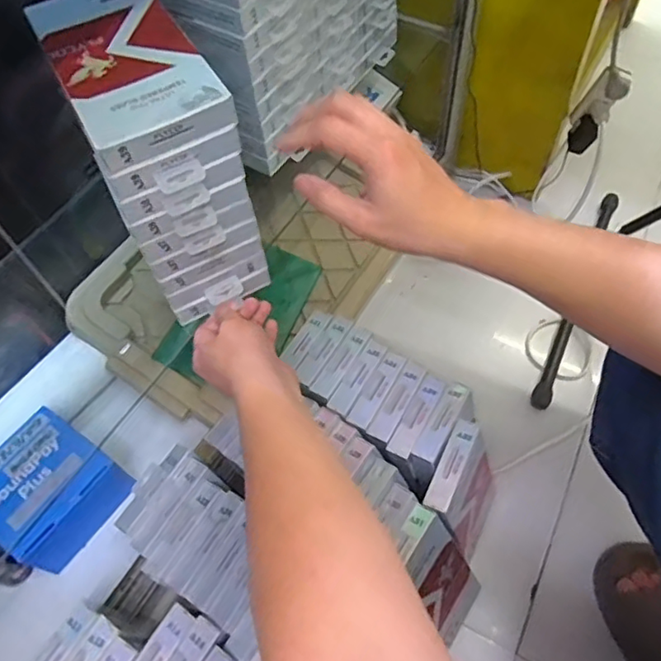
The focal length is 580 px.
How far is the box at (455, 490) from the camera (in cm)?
67.4
